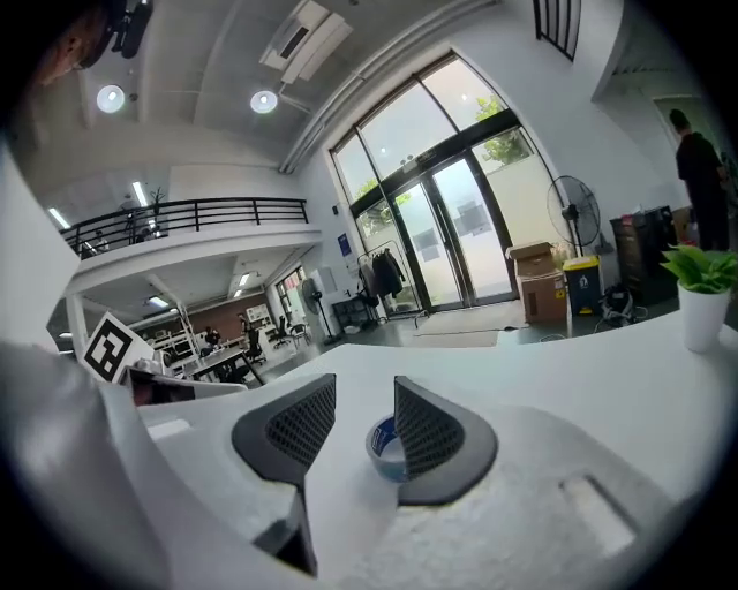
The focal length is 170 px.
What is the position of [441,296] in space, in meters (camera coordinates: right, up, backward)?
(1.390, -0.106, -3.011)

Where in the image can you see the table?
[600, 370]

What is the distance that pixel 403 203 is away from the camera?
3012mm

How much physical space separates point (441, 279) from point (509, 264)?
1133 millimetres

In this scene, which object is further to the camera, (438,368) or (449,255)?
(449,255)

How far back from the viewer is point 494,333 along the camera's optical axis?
1677 millimetres

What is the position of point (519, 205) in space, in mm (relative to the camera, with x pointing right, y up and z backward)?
(2171, 1194, -1824)

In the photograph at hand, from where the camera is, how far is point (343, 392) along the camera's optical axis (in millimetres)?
410

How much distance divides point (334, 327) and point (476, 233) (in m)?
3.41

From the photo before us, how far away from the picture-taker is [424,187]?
8.728 feet

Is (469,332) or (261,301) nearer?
(469,332)

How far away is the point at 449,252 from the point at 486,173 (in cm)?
137.8

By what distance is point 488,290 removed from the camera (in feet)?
8.00

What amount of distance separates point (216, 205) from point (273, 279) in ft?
11.05

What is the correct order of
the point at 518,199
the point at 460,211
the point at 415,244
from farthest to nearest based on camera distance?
the point at 415,244 > the point at 460,211 > the point at 518,199

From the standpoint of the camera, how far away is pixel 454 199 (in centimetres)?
241.4

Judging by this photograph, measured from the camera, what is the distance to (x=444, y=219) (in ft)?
8.58

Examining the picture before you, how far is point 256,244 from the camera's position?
3139 mm
